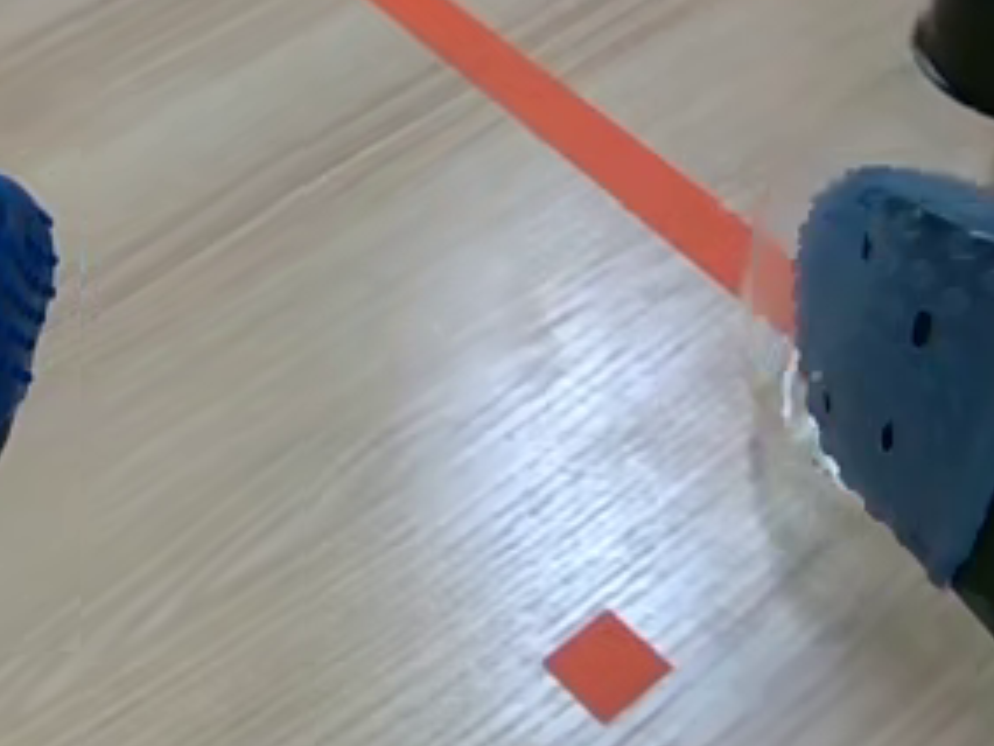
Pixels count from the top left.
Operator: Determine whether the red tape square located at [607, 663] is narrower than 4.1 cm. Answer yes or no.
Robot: yes
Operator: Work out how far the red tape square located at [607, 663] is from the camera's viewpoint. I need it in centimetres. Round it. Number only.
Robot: 30
